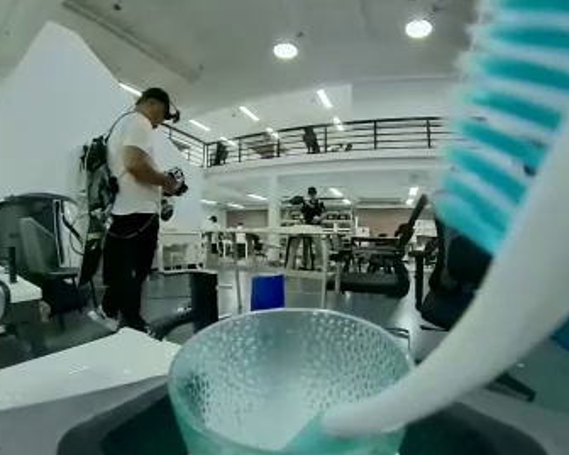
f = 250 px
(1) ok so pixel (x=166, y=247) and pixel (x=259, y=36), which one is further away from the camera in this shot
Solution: Pixel (x=259, y=36)
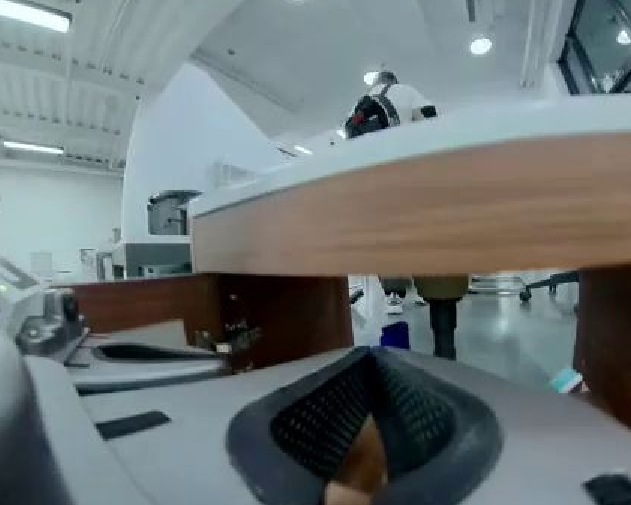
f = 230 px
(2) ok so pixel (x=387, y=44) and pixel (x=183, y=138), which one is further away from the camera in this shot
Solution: Pixel (x=387, y=44)
